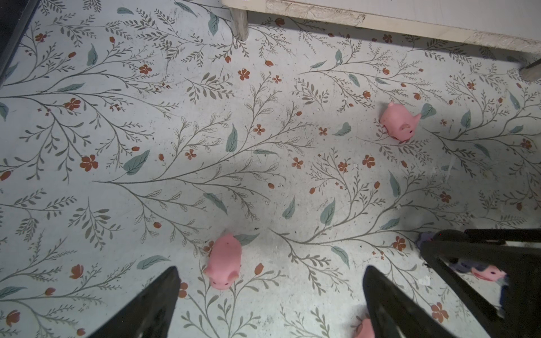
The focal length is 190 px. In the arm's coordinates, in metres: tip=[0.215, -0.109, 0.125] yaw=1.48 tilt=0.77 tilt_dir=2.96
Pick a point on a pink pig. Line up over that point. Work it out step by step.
Pink pig: pixel (222, 270)
Where the gripper would land: (259, 253)
Error right in the image: about -0.035 m
Error up in the image: about -0.011 m
Image right, in the arm's axes = (cos(yaw), sin(yaw)) = (cos(1.48), sin(1.48)) = (0.091, 0.996)
Image up, in the arm's axes = (-sin(yaw), cos(yaw)) = (-0.996, 0.091)
Move = error right * image right + error up * image up = -0.035 * (0.091, 0.996) + (-0.011) * (-0.996, 0.091) = (0.008, -0.036) m
Target = tip + move = (0.215, -0.109) + (0.008, -0.036) = (0.223, -0.145) m
Distance to move = sqrt(0.008^2 + (-0.036)^2) = 0.037 m
Lined up to begin with (within 0.02 m)? 0.037 >= 0.02, so no
